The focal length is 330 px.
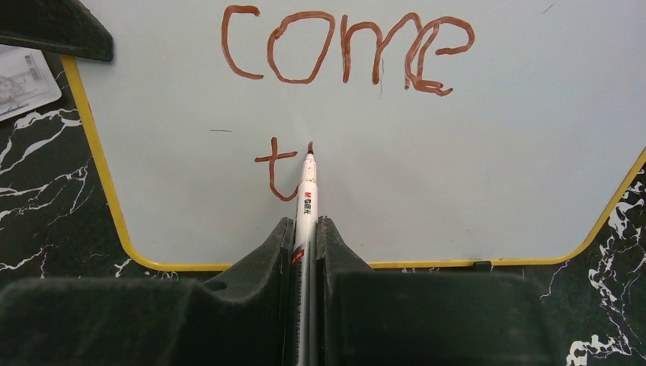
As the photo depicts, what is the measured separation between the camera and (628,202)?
0.331m

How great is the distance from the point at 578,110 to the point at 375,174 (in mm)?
124

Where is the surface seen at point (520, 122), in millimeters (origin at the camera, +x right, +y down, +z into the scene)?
(117, -38, 195)

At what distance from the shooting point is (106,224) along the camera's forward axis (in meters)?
0.260

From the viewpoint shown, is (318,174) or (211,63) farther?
(318,174)

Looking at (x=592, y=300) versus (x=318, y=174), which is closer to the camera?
(x=318, y=174)

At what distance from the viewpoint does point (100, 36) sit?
6.01 inches

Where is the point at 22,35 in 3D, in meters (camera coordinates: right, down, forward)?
(-0.128, -0.064, 0.139)

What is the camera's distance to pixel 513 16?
0.164 meters

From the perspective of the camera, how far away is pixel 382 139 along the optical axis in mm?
197

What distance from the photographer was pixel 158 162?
0.194 metres

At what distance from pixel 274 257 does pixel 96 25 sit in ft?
0.467

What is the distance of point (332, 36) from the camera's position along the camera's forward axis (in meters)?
0.166

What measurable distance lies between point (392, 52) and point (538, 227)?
17.5 centimetres

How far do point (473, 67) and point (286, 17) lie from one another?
0.102 metres

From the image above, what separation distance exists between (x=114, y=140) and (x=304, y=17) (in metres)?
0.125

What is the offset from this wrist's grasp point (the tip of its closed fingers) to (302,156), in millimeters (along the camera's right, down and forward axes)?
(-5, -35, 50)

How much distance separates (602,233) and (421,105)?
26.2cm

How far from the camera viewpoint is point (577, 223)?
0.794 ft

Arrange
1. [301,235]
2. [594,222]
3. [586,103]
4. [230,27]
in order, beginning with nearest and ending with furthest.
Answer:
[301,235] < [230,27] < [586,103] < [594,222]

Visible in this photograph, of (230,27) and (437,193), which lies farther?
(437,193)

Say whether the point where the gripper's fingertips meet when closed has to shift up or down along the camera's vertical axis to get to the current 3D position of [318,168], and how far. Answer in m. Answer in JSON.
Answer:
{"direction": "up", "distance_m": 0.028}

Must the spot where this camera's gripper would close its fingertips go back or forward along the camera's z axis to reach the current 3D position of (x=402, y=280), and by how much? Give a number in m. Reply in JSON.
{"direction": "back", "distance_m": 0.115}

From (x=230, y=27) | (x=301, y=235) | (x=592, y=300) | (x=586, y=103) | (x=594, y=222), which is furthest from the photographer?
(x=592, y=300)

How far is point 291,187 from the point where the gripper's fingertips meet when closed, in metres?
0.065

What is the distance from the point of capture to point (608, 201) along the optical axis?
23.2 centimetres

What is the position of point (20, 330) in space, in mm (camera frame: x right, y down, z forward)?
(-28, 13, 30)
